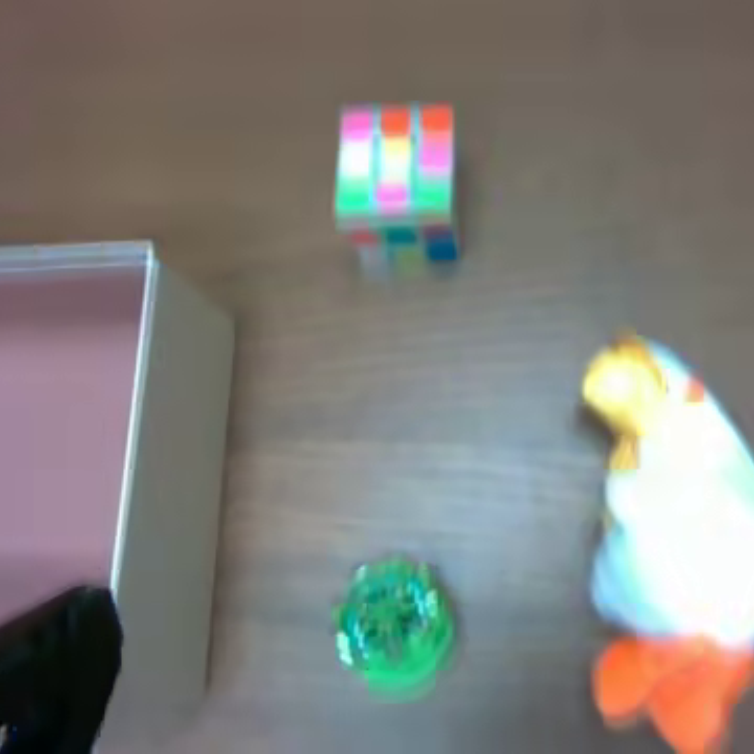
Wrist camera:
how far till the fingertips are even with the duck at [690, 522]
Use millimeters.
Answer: About 148 mm along the axis.
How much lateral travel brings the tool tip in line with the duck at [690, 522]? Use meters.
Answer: Looks like 0.102 m to the right.
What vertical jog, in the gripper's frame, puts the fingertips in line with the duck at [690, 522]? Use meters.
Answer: Shift 0.093 m down.
